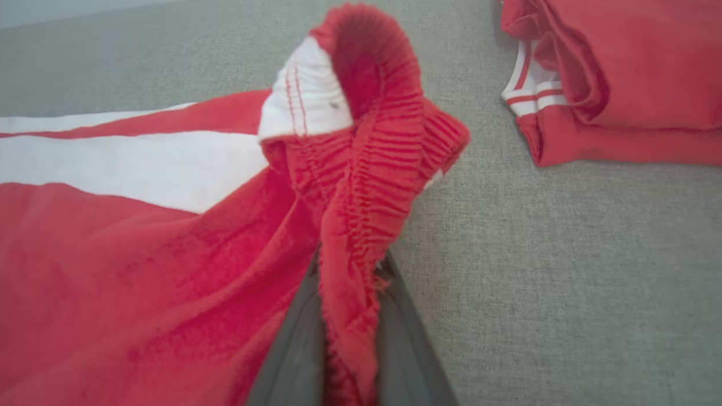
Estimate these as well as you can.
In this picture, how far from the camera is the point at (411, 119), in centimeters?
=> 9.0
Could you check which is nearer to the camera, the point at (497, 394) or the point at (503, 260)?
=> point at (497, 394)
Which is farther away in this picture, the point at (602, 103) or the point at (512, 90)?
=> point at (512, 90)
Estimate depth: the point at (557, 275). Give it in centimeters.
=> 12.1
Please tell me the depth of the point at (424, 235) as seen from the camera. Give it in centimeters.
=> 13.5
